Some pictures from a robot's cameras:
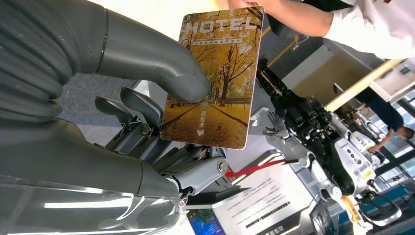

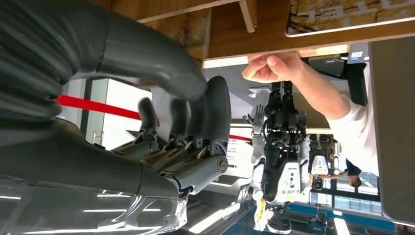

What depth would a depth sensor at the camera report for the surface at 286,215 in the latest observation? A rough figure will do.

2.0 m, roughly.

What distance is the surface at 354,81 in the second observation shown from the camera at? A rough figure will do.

1.0 m or so.

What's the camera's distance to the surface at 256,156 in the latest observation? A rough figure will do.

Maybe 1.8 m.

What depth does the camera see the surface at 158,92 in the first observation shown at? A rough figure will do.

About 1.5 m.

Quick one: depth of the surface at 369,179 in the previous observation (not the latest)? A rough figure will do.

1.6 m, roughly.

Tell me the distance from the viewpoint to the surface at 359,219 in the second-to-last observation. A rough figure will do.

Approximately 1.6 m.

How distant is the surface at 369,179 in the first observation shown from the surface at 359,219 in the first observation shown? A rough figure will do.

Straight line: 0.3 m.

